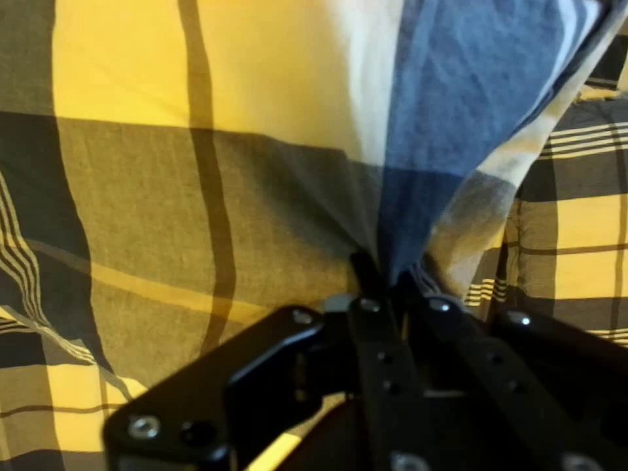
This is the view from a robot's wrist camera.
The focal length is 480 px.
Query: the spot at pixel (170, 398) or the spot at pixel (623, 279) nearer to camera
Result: spot at pixel (170, 398)
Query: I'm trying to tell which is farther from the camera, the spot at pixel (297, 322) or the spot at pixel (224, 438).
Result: spot at pixel (297, 322)
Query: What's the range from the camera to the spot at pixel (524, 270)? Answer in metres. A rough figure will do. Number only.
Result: 0.78
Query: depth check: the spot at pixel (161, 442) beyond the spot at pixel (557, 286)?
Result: Nope
